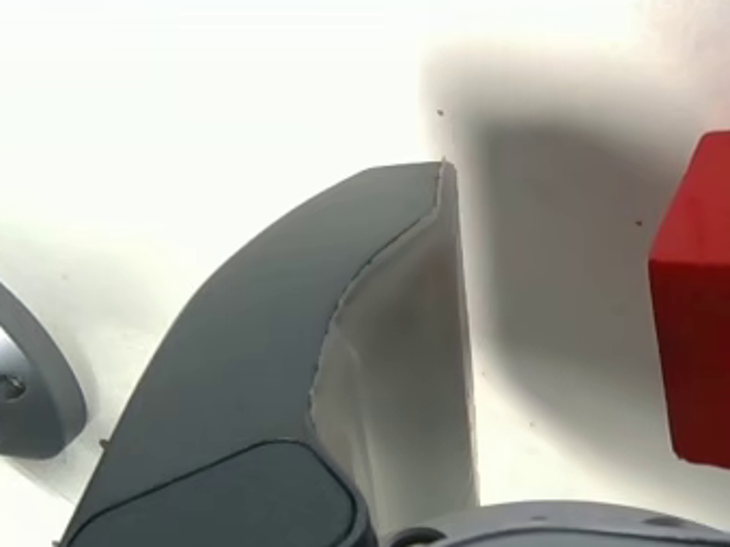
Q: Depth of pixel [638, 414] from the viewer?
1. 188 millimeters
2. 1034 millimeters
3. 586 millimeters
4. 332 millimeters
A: 1. 188 millimeters
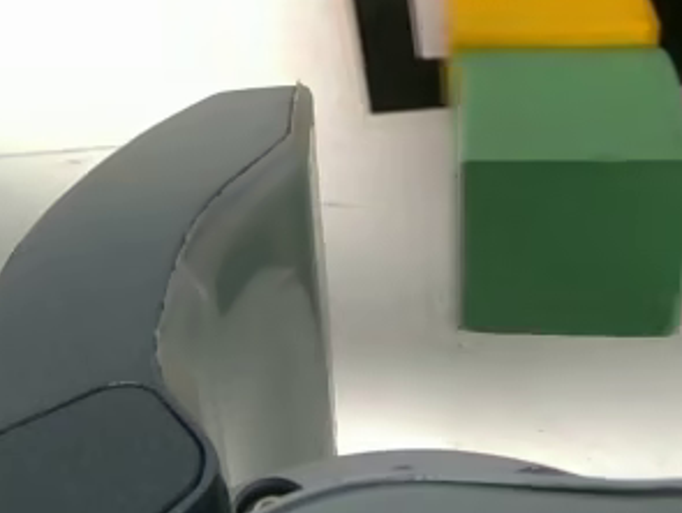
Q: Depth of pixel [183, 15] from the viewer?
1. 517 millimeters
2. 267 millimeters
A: 2. 267 millimeters
